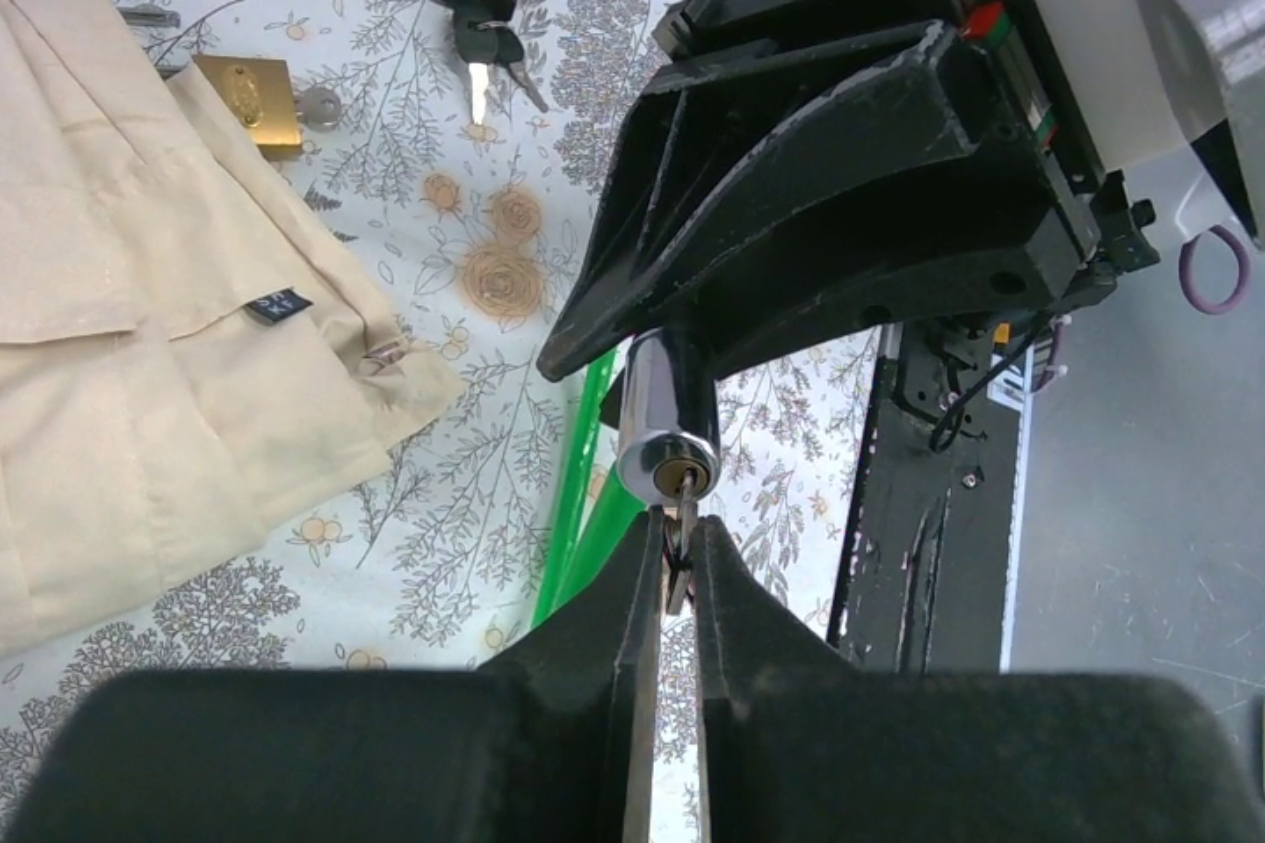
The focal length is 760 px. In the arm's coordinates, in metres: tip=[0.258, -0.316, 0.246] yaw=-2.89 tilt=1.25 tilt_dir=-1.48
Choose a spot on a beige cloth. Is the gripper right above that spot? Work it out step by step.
Beige cloth: at (157, 420)
Going straight down, the gripper lands at: (472, 622)
Offset right in the picture ≈ -0.126 m
Offset up in the picture ≈ 0.058 m
Picture right, in the arm's axes = (cos(yaw), sin(yaw)) = (cos(-2.89), sin(-2.89)) = (-0.969, -0.249)
Picture up, in the arm's axes = (-sin(yaw), cos(yaw)) = (0.249, -0.969)
Move = offset right × picture right + offset up × picture up = -0.126 × (-0.969, -0.249) + 0.058 × (0.249, -0.969) = (0.137, -0.025) m
Goal = tip + move = (0.258, -0.316) + (0.137, -0.025) = (0.395, -0.341) m
Length of the move = √(0.137² + (-0.025)²) = 0.139 m
Lined up (within 0.02 m)? 0.139 ≥ 0.02, so no
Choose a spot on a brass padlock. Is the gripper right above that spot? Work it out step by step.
Brass padlock: at (250, 79)
Going straight down, the gripper lands at: (472, 622)
Offset right in the picture ≈ -0.132 m
Offset up in the picture ≈ 0.238 m
Picture right, in the arm's axes = (cos(yaw), sin(yaw)) = (cos(-2.89), sin(-2.89)) = (-0.969, -0.249)
Picture up, in the arm's axes = (-sin(yaw), cos(yaw)) = (0.249, -0.969)
Move = offset right × picture right + offset up × picture up = -0.132 × (-0.969, -0.249) + 0.238 × (0.249, -0.969) = (0.187, -0.198) m
Goal = tip + move = (0.258, -0.316) + (0.187, -0.198) = (0.445, -0.514) m
Length of the move = √(0.187² + (-0.198)²) = 0.272 m
Lined up (within 0.02 m)? 0.272 ≥ 0.02, so no
